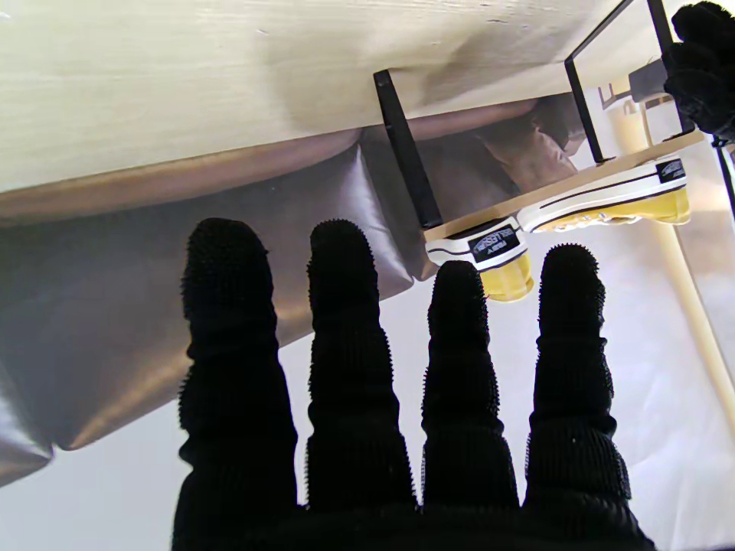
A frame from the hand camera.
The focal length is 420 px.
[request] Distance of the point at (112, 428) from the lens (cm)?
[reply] about 42.8 cm
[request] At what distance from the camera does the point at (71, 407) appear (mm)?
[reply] about 414 mm
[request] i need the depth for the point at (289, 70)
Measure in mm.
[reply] about 329 mm
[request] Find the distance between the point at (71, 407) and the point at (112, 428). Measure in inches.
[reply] about 1.5 in
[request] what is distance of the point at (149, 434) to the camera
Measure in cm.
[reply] about 43.9 cm
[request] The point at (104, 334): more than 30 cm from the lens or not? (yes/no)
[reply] yes
